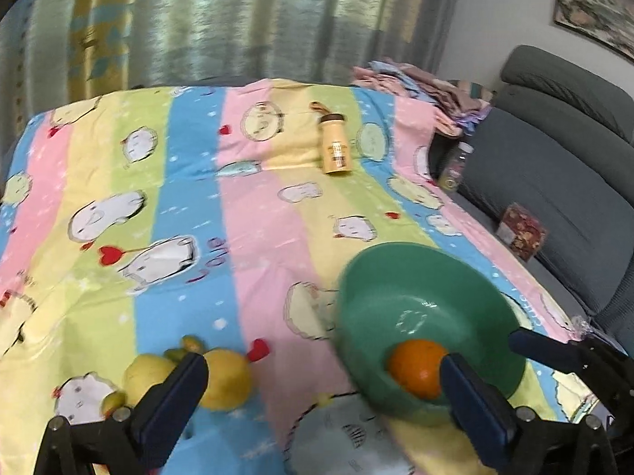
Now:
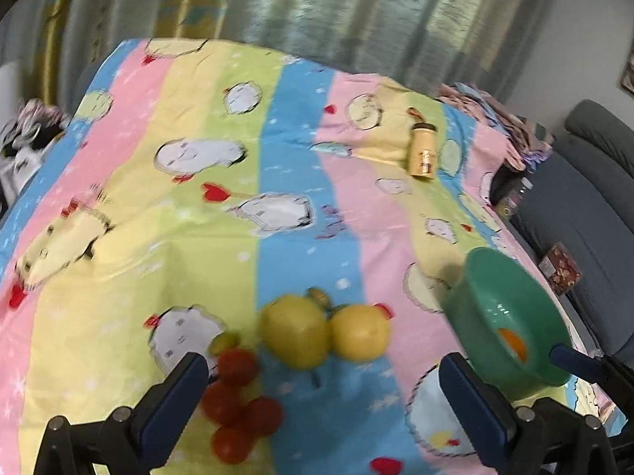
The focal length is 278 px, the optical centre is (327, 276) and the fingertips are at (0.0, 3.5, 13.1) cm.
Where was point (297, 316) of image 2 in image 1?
[141, 377]
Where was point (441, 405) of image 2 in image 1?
[328, 449]
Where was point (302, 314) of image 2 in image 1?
[146, 374]
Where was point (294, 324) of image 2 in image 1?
[137, 386]
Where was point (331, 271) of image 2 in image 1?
[207, 313]
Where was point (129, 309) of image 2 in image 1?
[46, 382]
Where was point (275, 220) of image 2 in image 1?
[154, 272]
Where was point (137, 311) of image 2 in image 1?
[49, 384]
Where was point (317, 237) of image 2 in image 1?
[188, 281]
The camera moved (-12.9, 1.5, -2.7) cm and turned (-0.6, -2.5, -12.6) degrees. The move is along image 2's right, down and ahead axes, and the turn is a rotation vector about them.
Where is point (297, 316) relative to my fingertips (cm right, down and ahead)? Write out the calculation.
Match in image 1: (141, 377)
Lens distortion: too large to triangulate
Depth by eye ≈ 20.9 cm
Right of the camera = (x - centre x) × depth / focal length = (297 - 327) × 20.9 / 278 = -2.3 cm
Down from the camera = (y - centre y) × depth / focal length = (316 - 276) × 20.9 / 278 = 3.0 cm
From the fingertips = (right, down, depth) - fingertips = (-2.3, 3.0, 20.9) - (0.0, 3.5, 13.1) = (-2.3, -0.5, 7.8) cm
Is that point where the fingertips would close? no
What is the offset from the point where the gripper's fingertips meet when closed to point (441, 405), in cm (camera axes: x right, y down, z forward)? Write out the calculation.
Match in image 1: (328, 449)
Lens distortion: too large to triangulate
Depth by eye ≈ 22.3 cm
Right of the camera ≈ 10.7 cm
Down from the camera ≈ 12.1 cm
From the fingertips = (right, down, depth) - fingertips = (10.7, 12.1, 22.3) - (0.0, 3.5, 13.1) = (10.7, 8.6, 9.2) cm
Is that point where the fingertips would close? no
